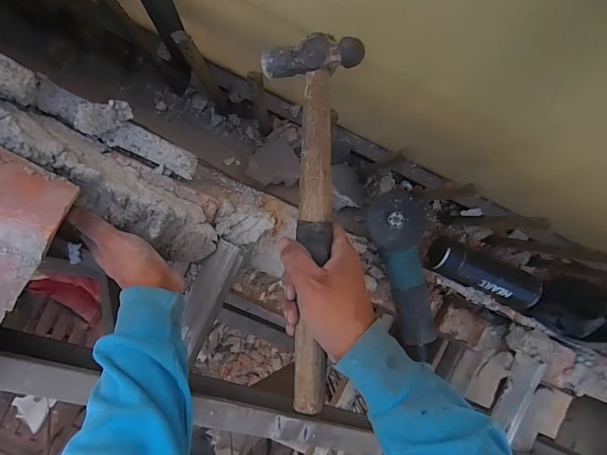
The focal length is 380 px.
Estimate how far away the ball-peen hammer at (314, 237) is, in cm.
34.0
